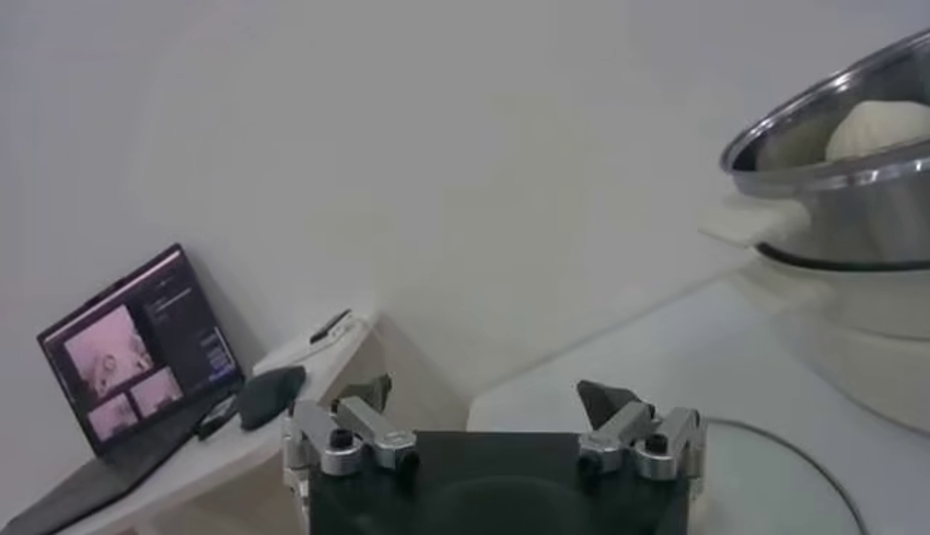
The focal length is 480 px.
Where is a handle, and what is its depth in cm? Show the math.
Pixel: (747, 221)
Opposite edges: (703, 216), (805, 228)
Size in the image = √((805 − 703)² + (228 − 216)²) = 103 px
Physical size ≈ 7.7 cm
Depth = focal length × physical size ÷ size in the image = 480 × 7.7 ÷ 103 = 35.9 cm
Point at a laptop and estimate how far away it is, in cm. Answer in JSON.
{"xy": [140, 356], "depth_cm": 80.5}
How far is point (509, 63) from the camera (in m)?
0.64
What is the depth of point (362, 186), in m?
0.71
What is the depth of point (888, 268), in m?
0.28
